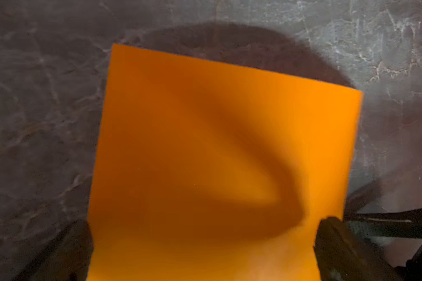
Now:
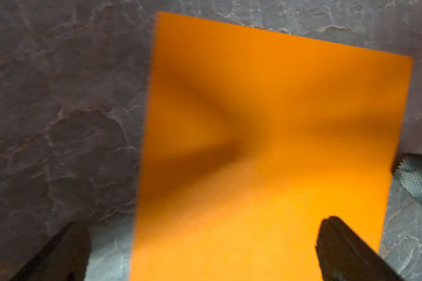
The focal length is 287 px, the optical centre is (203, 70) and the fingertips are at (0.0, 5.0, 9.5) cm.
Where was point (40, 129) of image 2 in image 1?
[56, 195]
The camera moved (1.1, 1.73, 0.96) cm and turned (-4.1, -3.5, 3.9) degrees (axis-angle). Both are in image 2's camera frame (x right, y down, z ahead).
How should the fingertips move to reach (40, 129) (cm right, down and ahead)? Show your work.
In image 1: (56, 195)
Lens distortion: small
Corrected for the turn = (56, 195) rotated by (4.1, 3.5, -3.9) degrees = (89, 177)
Disparity in x = 89 - 40 = 49 px
Pixels from centre = 89 - 203 = -114 px
Depth = (focal length * move right - pixels from centre * move ahead) / disparity = (287 * 1.1 - (-114) * 0.96) / 49 = (315.7 - (-109.44)) / 49 = 425.14 / 49 = 8.7 cm
Right of the camera = (x - centre x) * depth / focal length = (40 - 203) * 8.7 / 287 = -4.9 cm
Down from the camera = (y - centre y) * depth / focal length = (129 - 70) * 8.7 / 287 = 1.8 cm
Offset = (right, down, depth) - fingertips = (-4.9, 1.8, 8.7) - (0.0, 5.0, 9.5) = (-4.9, -3.2, -0.8) cm
Would closing now pinch that exact spot? no
